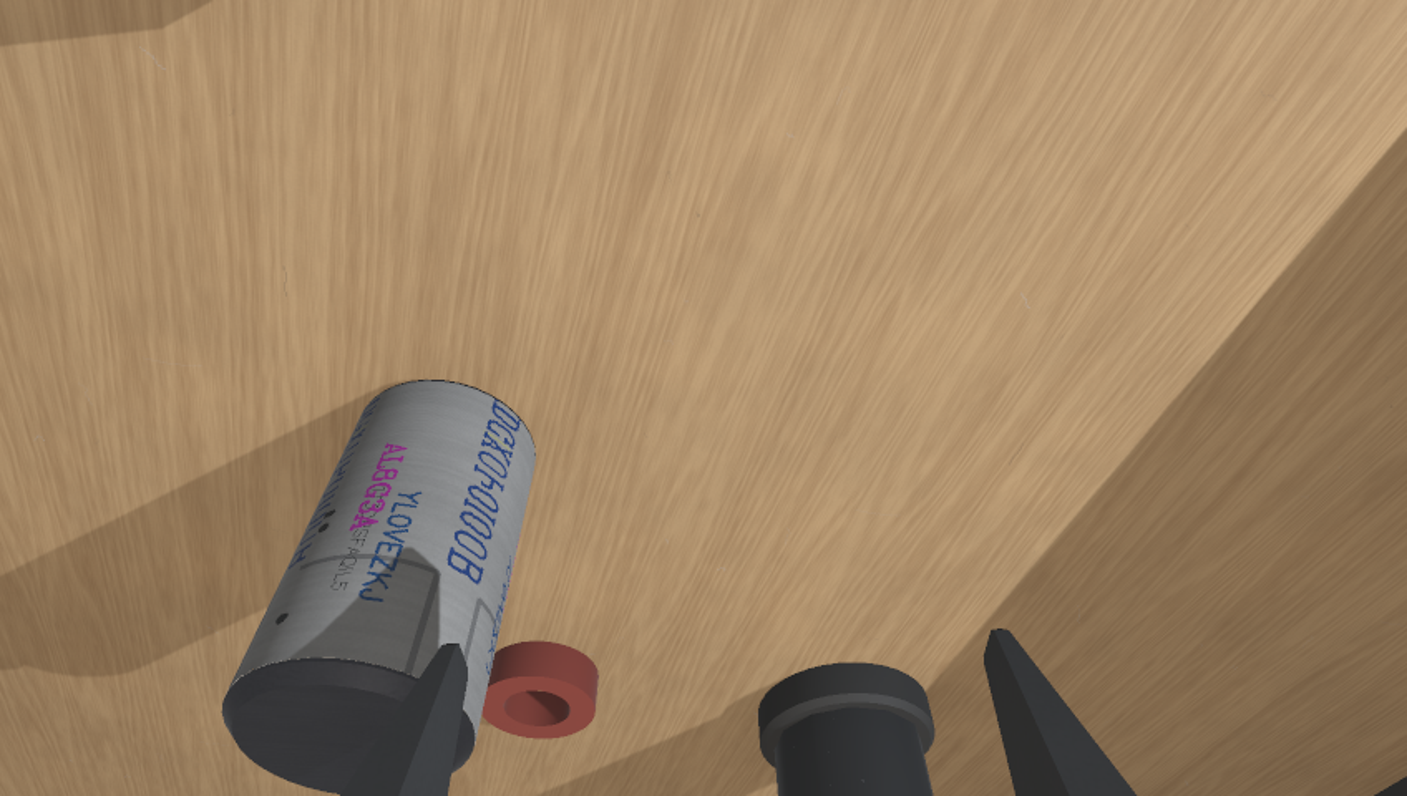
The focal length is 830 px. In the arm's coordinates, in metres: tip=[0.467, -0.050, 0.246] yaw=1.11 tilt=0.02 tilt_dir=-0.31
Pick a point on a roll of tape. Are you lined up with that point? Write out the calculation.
Roll of tape: at (541, 674)
Spot straight below the gripper: (709, 205)
Error right in the image ~ -0.085 m
Error up in the image ~ -0.225 m
Image right, in the arm's axes = (cos(yaw), sin(yaw)) = (cos(1.11), sin(1.11)) = (0.445, 0.896)
Image up, in the arm's axes = (-sin(yaw), cos(yaw)) = (-0.896, 0.445)
Move = error right * image right + error up * image up = -0.085 * (0.445, 0.896) + (-0.225) * (-0.896, 0.445) = (0.164, -0.176) m
Goal = tip + move = (0.467, -0.050) + (0.164, -0.176) = (0.631, -0.226) m
Distance to move = sqrt(0.164**2 + (-0.176)**2) = 0.241 m
Lined up (within 0.02 m)? 0.241 >= 0.02, so no
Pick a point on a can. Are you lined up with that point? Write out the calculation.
Can: at (387, 582)
Spot straight below the gripper: (709, 205)
Error right in the image ~ -0.091 m
Error up in the image ~ -0.063 m
Image right, in the arm's axes = (cos(yaw), sin(yaw)) = (cos(1.11), sin(1.11)) = (0.445, 0.896)
Image up, in the arm's axes = (-sin(yaw), cos(yaw)) = (-0.896, 0.445)
Move = error right * image right + error up * image up = -0.091 * (0.445, 0.896) + (-0.063) * (-0.896, 0.445) = (0.016, -0.110) m
Goal = tip + move = (0.467, -0.050) + (0.016, -0.110) = (0.483, -0.160) m
Distance to move = sqrt(0.016**2 + (-0.110)**2) = 0.111 m
Lined up (within 0.02 m)? 0.111 >= 0.02, so no
